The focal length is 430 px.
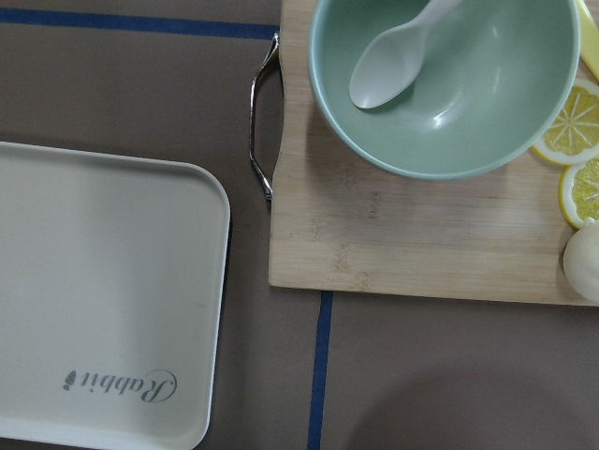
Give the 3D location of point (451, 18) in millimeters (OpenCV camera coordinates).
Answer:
(89, -120, 251)

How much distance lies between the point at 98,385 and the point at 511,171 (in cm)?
34.5

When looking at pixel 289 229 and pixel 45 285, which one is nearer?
pixel 289 229

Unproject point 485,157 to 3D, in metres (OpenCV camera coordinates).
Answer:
(0.098, -0.035, 0.228)

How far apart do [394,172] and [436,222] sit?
0.301ft

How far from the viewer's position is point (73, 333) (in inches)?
13.09

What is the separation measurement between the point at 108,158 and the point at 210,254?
0.103m

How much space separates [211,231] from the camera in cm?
32.2

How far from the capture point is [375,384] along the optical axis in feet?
1.084

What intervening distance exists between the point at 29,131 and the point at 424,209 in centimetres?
29.3

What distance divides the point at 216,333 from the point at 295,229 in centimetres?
10.0

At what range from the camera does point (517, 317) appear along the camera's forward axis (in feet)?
1.055

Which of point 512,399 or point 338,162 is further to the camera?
point 512,399

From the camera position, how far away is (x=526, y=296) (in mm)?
306

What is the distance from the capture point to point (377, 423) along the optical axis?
1.094 ft

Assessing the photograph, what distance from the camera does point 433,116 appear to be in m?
0.272

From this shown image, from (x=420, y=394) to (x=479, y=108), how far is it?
0.697ft

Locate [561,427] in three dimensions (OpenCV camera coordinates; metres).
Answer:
(0.201, 0.156, 0.329)

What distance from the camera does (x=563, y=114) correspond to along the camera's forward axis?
28.9 cm

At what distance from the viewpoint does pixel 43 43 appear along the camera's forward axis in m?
0.311

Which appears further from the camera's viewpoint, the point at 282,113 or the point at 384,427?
the point at 384,427
